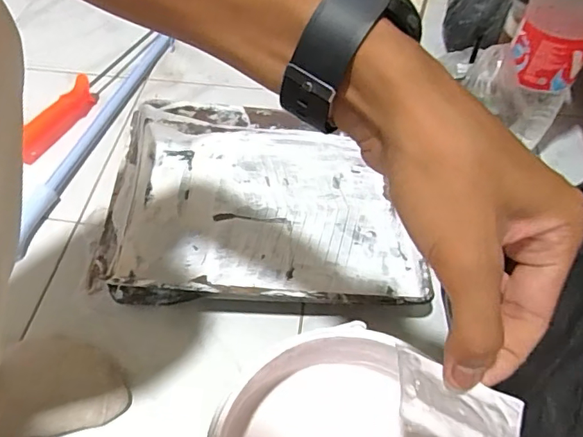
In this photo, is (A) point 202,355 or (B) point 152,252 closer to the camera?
(A) point 202,355

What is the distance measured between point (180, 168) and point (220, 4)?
19.36 inches

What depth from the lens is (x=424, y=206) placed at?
0.197 m

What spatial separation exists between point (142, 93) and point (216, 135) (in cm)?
20.1

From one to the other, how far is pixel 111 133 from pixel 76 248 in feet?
0.686

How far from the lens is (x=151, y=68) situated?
83.8 cm

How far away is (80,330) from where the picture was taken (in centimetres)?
52.7

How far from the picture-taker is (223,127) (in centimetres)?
68.8

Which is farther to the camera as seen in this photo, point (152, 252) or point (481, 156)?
point (152, 252)

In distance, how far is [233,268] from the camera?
0.570m

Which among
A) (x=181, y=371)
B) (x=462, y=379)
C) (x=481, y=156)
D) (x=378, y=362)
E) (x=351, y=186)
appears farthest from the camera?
(x=351, y=186)

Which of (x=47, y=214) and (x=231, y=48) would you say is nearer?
(x=231, y=48)

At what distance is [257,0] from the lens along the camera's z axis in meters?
0.210

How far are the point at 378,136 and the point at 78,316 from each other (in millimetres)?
449

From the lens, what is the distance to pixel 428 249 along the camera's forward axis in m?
0.202

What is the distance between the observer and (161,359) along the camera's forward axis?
526mm

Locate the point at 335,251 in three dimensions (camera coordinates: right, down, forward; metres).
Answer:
(0.050, 0.038, 0.586)

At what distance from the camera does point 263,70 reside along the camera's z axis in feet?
0.755

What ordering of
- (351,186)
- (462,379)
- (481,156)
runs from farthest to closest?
(351,186)
(462,379)
(481,156)

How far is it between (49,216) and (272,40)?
52.3 centimetres

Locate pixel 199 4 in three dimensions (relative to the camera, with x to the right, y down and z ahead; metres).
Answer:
(-0.041, -0.097, 0.222)

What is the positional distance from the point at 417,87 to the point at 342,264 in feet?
1.300

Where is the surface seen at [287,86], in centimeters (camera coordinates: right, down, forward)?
(-0.2, -5.7, 21.7)
